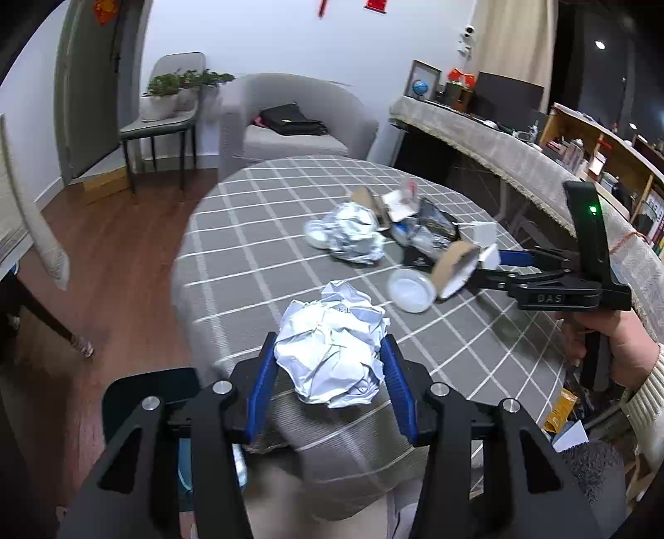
What is the distance between the camera and pixel [447, 185]?

Roughly 165.7 cm.

What is the distance between the camera and pixel [316, 414]?

Roughly 12.4 cm.

What is the distance between the camera and pixel [423, 261]?

Roughly 23.2 cm.

What is the distance between the camera and pixel [225, 362]?

Roughly 13.4 cm.

